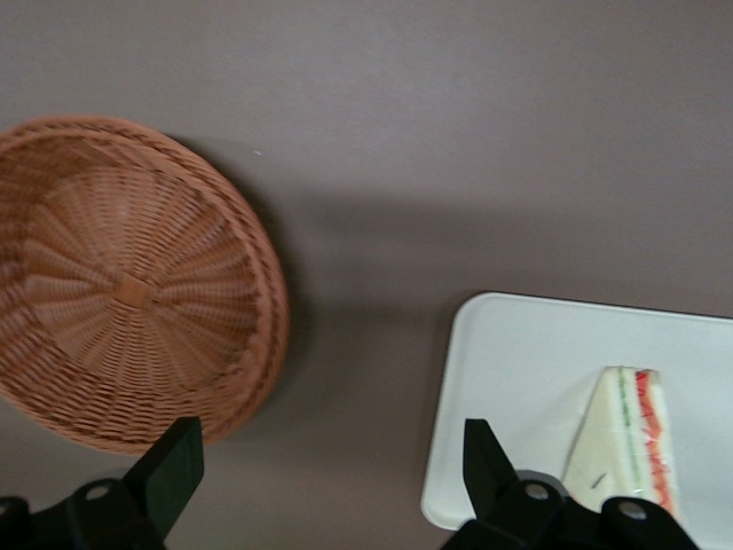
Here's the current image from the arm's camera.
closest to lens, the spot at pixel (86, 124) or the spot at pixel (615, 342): the spot at pixel (86, 124)
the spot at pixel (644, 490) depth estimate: 34.9 centimetres
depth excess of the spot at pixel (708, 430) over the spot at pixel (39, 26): 7.4 centimetres
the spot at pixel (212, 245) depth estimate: 38.3 centimetres
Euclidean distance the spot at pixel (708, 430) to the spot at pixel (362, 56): 47.0 centimetres
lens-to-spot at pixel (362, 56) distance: 34.9 centimetres
